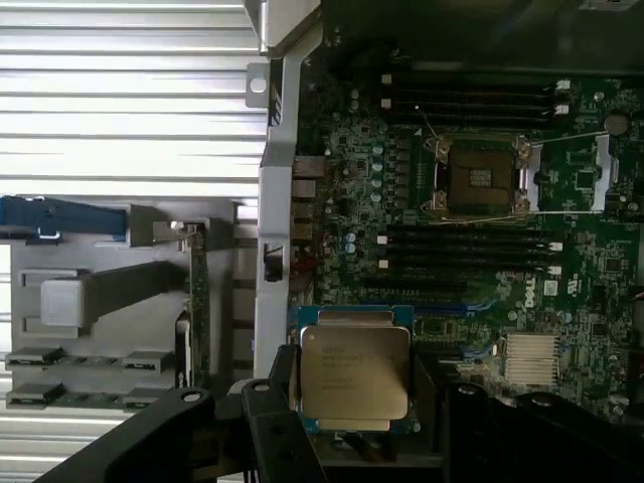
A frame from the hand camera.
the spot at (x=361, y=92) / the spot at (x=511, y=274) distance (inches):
8
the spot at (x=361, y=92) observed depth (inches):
14
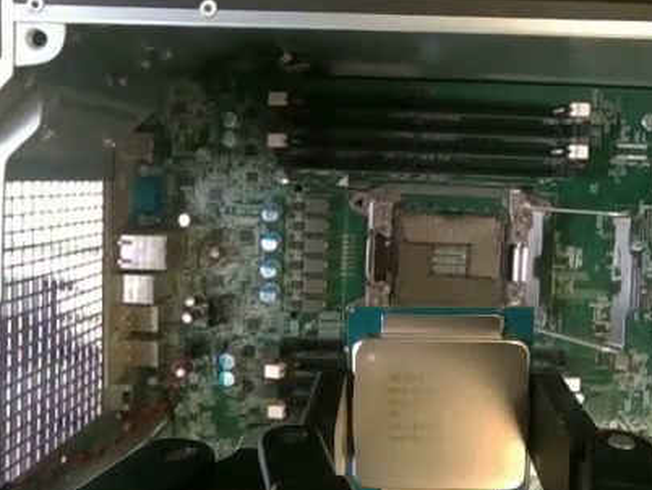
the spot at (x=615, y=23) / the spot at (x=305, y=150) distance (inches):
7
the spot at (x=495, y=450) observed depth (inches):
6
